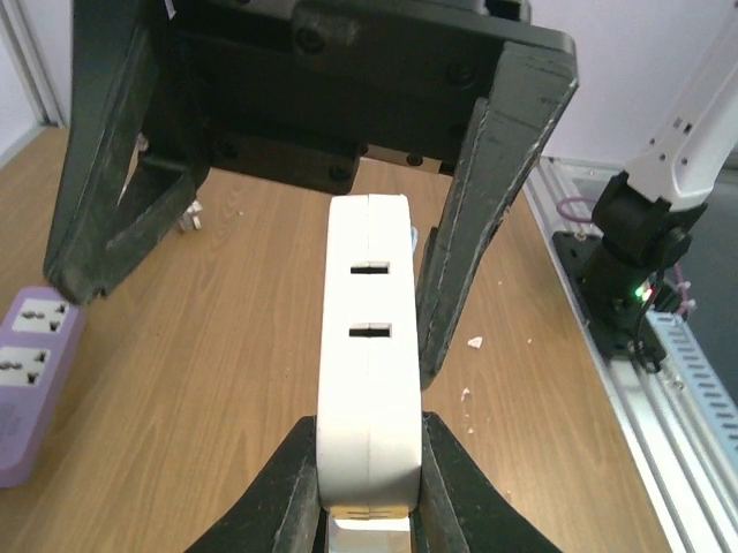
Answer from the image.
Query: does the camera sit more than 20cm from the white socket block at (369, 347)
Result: No.
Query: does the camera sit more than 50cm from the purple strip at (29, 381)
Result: No.
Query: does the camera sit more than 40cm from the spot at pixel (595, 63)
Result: Yes.
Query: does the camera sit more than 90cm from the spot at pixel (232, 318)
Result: No.
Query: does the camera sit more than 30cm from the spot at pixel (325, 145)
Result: No.
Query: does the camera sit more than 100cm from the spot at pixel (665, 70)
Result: No.
